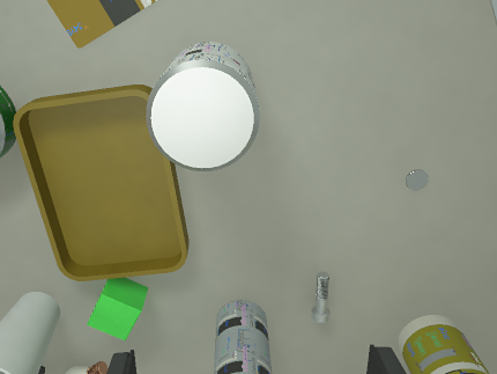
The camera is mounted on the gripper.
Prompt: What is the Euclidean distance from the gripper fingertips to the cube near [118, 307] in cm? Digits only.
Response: 31.5

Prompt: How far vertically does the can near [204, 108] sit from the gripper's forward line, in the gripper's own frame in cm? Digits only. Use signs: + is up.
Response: +4.8

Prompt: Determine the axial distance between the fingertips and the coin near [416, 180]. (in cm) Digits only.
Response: 27.7

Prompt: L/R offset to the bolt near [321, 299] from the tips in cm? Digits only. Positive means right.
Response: +9.6

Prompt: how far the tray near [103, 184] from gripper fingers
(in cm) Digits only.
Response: 31.3

